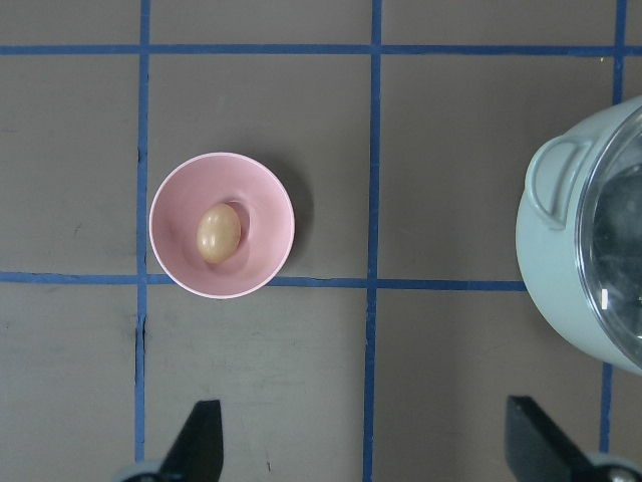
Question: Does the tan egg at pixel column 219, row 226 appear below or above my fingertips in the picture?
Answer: above

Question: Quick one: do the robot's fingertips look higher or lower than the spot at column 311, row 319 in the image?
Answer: lower

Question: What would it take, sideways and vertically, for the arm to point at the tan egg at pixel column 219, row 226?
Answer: left: 11.3 cm; up: 4.3 cm

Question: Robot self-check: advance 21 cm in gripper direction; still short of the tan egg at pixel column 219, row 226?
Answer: yes

